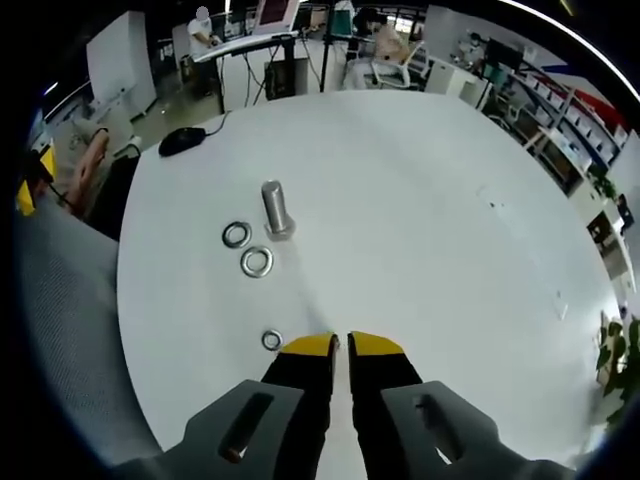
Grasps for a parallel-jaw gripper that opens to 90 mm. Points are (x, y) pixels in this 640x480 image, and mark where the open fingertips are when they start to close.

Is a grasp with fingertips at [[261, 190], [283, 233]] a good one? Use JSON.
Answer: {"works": true}

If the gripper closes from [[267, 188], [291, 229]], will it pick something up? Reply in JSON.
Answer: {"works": true}

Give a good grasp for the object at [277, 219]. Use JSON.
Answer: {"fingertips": [[248, 215], [304, 207]]}

